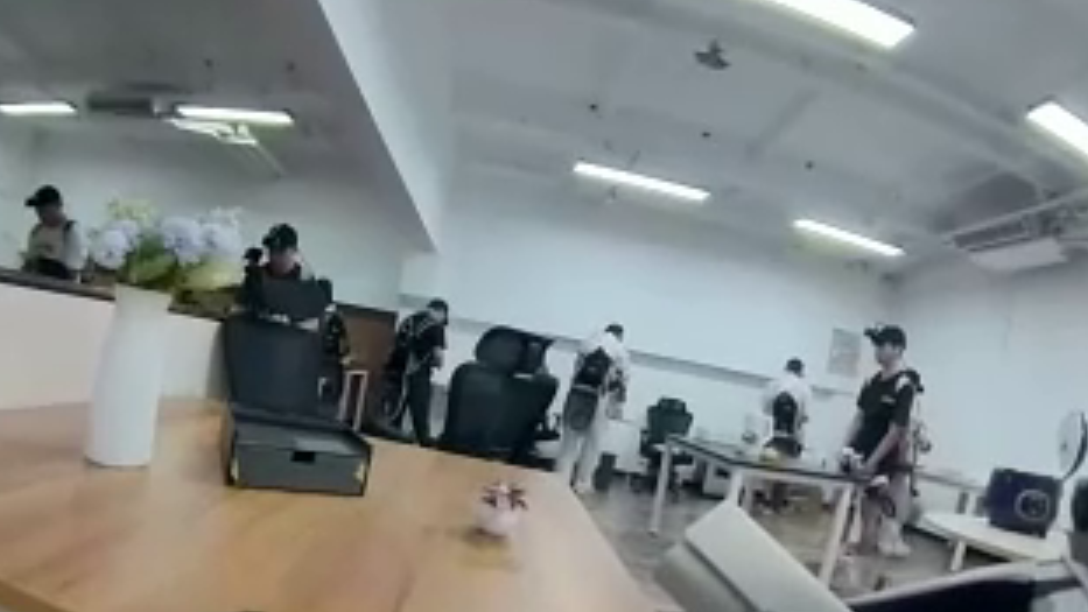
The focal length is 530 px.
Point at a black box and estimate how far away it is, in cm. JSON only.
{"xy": [271, 452], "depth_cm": 67.5}
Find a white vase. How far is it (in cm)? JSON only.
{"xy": [124, 407], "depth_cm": 59.0}
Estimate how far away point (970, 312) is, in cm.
433.9
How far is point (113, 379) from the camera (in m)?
0.583
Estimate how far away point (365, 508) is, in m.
0.699
